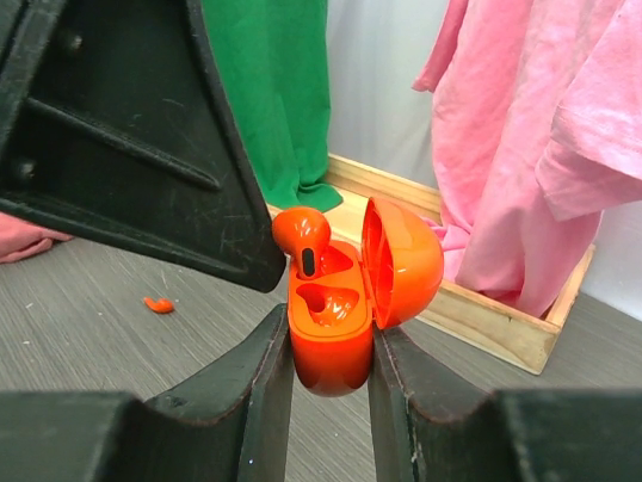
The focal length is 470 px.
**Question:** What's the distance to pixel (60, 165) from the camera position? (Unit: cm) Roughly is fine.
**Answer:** 11 centimeters.

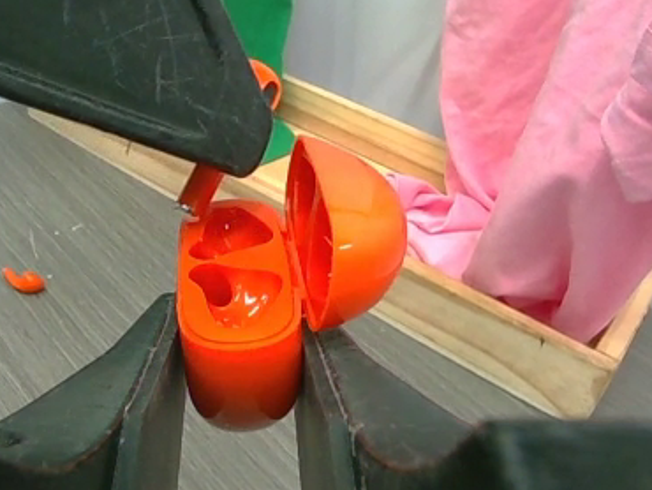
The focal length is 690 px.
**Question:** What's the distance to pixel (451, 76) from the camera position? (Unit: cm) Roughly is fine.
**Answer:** 62 centimeters.

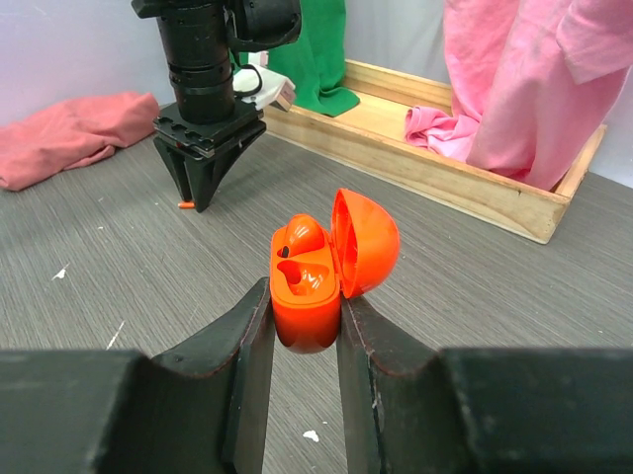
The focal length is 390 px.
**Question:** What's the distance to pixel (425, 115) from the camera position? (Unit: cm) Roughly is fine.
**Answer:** 53 centimeters.

